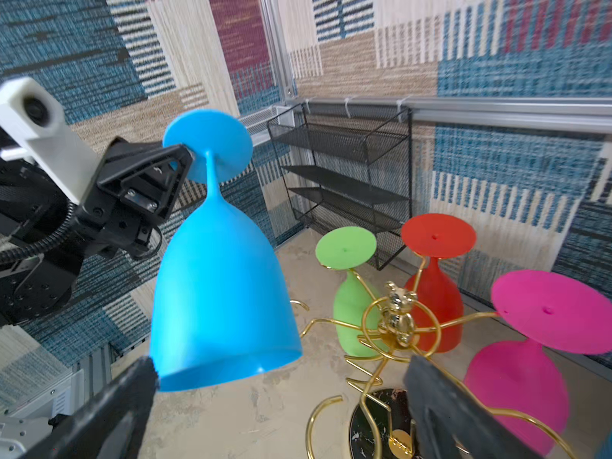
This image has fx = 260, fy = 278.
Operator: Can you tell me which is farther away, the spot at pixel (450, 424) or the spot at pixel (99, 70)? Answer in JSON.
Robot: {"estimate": "spot at pixel (99, 70)"}
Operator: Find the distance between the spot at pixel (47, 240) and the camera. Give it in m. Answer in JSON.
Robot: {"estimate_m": 0.224}
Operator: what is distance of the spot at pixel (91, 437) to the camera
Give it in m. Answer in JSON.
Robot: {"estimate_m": 0.060}
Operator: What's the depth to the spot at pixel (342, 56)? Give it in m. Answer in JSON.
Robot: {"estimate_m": 0.574}
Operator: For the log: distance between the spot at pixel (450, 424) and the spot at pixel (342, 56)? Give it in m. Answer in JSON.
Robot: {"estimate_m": 0.644}
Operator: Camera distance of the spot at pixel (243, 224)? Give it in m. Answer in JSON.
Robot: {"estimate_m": 0.154}
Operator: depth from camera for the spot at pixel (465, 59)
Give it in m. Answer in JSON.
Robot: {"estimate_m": 0.424}
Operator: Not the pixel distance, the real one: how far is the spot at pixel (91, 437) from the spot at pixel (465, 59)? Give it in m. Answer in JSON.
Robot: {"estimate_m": 0.555}
